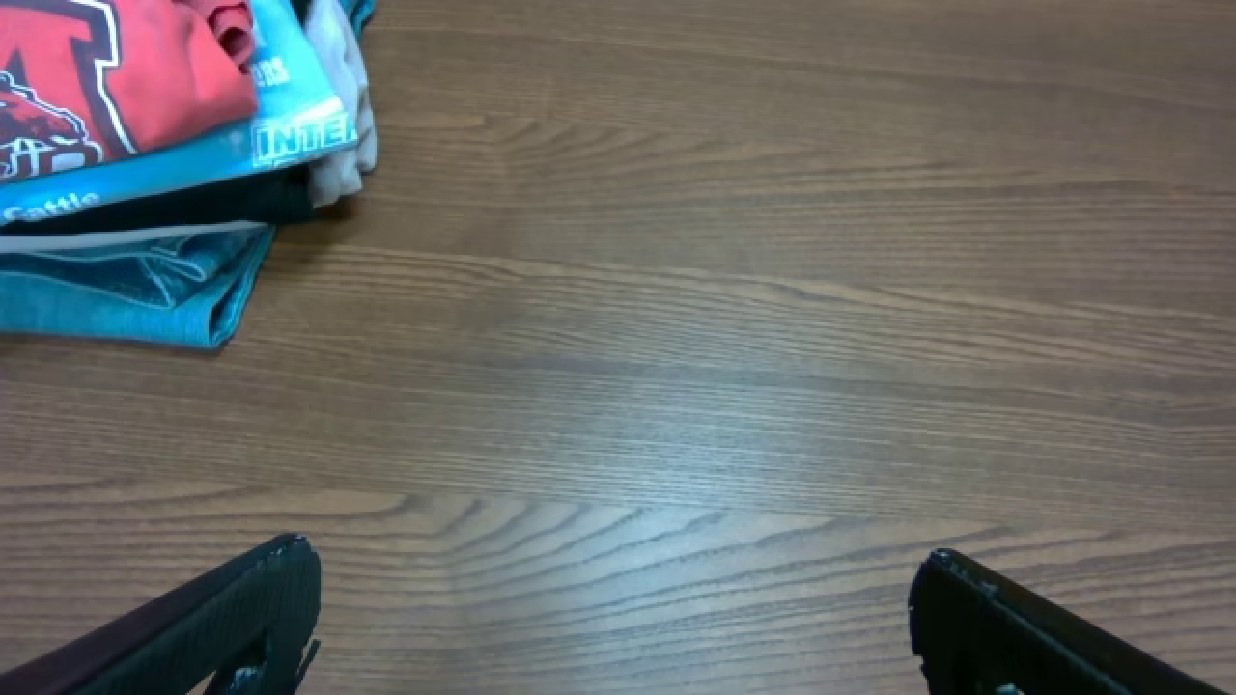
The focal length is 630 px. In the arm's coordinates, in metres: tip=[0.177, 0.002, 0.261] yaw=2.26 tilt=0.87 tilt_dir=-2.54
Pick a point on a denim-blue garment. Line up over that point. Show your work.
Denim-blue garment: at (151, 290)
Where the gripper would land: (563, 608)
Error right in the image ≈ -0.246 m
Error up in the image ≈ 0.164 m
Image right, in the arm's axes = (cos(yaw), sin(yaw)) = (cos(2.26), sin(2.26)) = (-0.636, 0.772)
Image up, in the arm's axes = (-sin(yaw), cos(yaw)) = (-0.772, -0.636)
Move = error right × image right + error up × image up = -0.246 × (-0.636, 0.772) + 0.164 × (-0.772, -0.636) = (0.030, -0.294) m
New position = tip + move = (0.177, 0.002) + (0.030, -0.294) = (0.207, -0.292) m
Length of the move = √(0.030² + (-0.294)²) = 0.296 m
Lined up before the move (within 0.02 m)? 0.296 ≥ 0.02, so no
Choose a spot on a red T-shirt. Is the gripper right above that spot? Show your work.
Red T-shirt: at (122, 68)
Where the gripper would land: (563, 608)
Error right in the image ≈ -0.195 m
Error up in the image ≈ 0.198 m
Image right, in the arm's axes = (cos(yaw), sin(yaw)) = (cos(2.26), sin(2.26)) = (-0.636, 0.772)
Image up, in the arm's axes = (-sin(yaw), cos(yaw)) = (-0.772, -0.636)
Move = error right × image right + error up × image up = -0.195 × (-0.636, 0.772) + 0.198 × (-0.772, -0.636) = (-0.029, -0.276) m
New position = tip + move = (0.177, 0.002) + (-0.029, -0.276) = (0.148, -0.274) m
Length of the move = √((-0.029)² + (-0.276)²) = 0.278 m
Lined up (within 0.02 m)? 0.278 ≥ 0.02, so no
